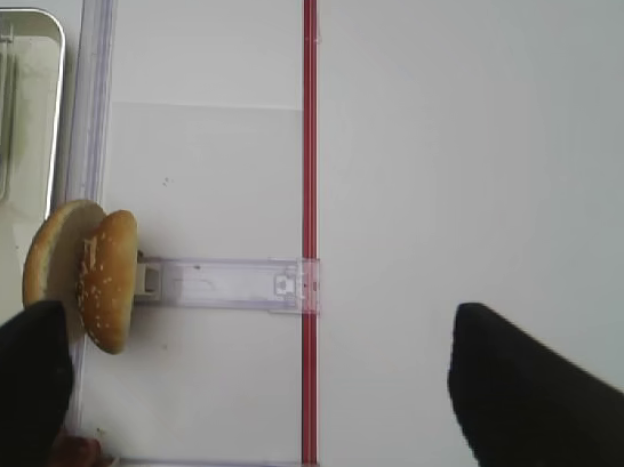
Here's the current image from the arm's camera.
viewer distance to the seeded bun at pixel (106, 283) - 12.7 in
